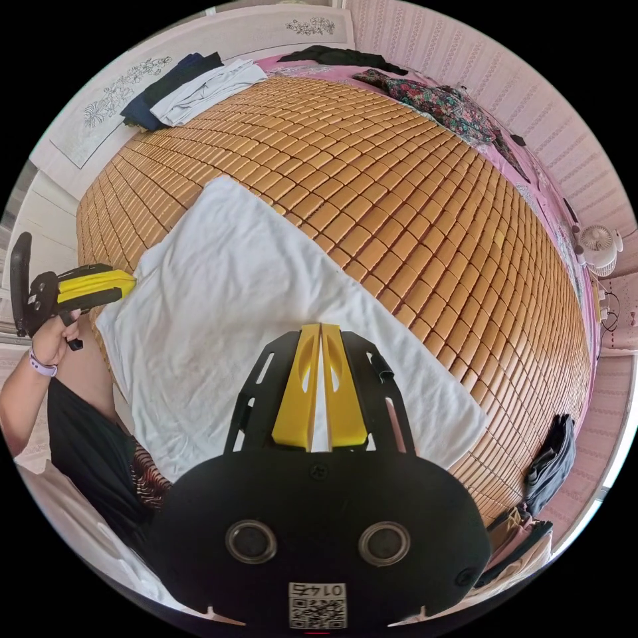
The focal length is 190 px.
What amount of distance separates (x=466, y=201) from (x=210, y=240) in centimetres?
36.1

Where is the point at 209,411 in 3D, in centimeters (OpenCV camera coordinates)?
(-11.4, 8.7, 16.3)

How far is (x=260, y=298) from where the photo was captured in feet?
0.561

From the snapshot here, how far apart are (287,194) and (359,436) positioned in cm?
24.1

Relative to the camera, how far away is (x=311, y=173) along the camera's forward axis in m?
0.193

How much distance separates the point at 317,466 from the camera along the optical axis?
46 millimetres

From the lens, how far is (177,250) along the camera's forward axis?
17.7 centimetres

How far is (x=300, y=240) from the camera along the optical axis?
0.176m

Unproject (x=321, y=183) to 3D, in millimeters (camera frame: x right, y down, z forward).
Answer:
(3, -177, 191)

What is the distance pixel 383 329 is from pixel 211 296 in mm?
173

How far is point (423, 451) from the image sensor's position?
0.154m

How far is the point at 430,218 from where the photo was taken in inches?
7.46

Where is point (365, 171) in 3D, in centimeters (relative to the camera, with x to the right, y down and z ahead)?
(6.2, -20.7, 19.4)

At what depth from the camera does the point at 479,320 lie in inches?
6.96

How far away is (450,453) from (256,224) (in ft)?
1.112

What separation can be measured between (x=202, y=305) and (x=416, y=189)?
301 millimetres

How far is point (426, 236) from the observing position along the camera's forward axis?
18.7 centimetres

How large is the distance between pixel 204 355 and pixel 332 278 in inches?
5.87
